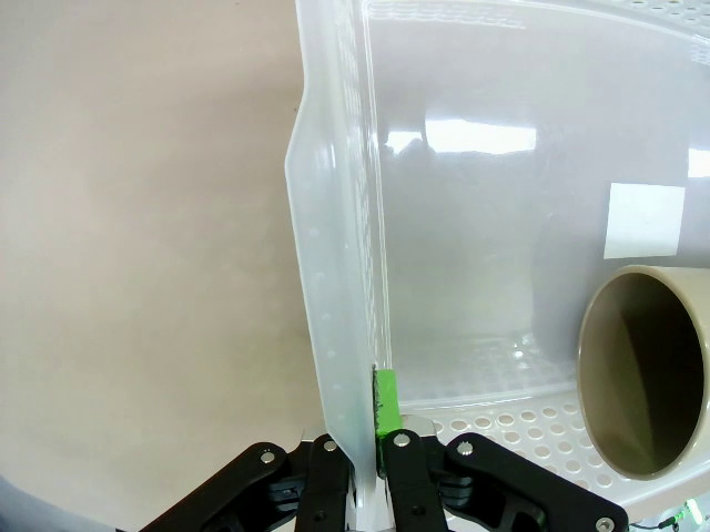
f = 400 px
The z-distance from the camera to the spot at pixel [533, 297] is 17.5cm.
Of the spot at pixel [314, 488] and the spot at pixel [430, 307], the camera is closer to the spot at pixel [314, 488].
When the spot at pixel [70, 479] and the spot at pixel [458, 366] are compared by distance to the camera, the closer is the spot at pixel [458, 366].
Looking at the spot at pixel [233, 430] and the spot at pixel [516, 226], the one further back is the spot at pixel [233, 430].
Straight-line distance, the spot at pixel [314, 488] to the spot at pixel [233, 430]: 13.9cm.
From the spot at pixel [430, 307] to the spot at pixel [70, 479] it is 32.3cm.
